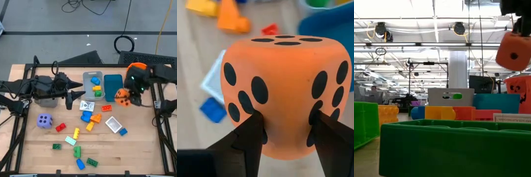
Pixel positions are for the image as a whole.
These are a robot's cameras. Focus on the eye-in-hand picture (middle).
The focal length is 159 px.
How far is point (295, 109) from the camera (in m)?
0.09
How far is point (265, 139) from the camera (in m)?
0.10
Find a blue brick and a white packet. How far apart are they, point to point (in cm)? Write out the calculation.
Blue brick: pixel (212, 108), depth ≈ 31.6 cm
White packet: pixel (214, 81), depth ≈ 31.4 cm
Offset in the image plane ≈ 5.4 cm
Depth offset = 31.6 - 31.4 = 0.2 cm
Distance = √(offset in the image plane² + depth offset²) = √(5.4² + 0.2²) = 5.4 cm
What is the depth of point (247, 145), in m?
0.06
